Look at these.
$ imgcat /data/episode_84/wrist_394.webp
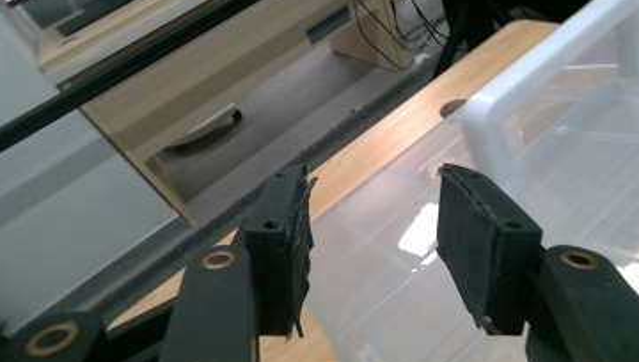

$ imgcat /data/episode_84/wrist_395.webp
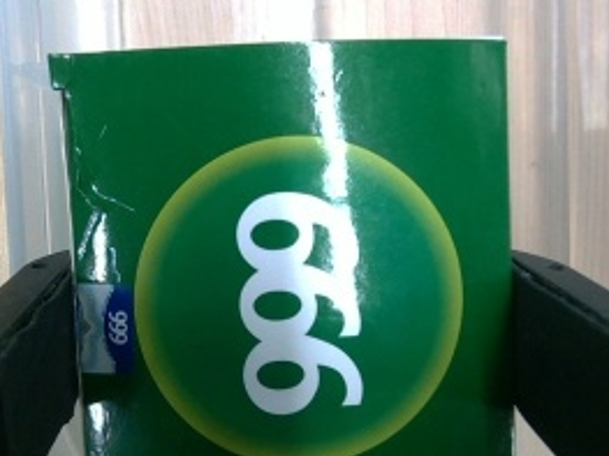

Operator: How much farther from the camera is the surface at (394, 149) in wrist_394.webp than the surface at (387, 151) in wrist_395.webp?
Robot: 17.7 in.
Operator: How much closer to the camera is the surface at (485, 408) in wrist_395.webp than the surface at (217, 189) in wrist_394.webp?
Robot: 61.2 in.
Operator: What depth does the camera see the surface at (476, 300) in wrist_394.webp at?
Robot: 3.3 in.
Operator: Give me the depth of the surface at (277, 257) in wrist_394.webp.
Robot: 3.0 in.
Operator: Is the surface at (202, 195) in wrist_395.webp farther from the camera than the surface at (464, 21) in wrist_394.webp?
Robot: No.
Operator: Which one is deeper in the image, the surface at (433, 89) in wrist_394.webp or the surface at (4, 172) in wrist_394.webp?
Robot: The surface at (4, 172) in wrist_394.webp.
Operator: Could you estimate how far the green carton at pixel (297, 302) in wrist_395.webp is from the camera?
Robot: 3.2 in.
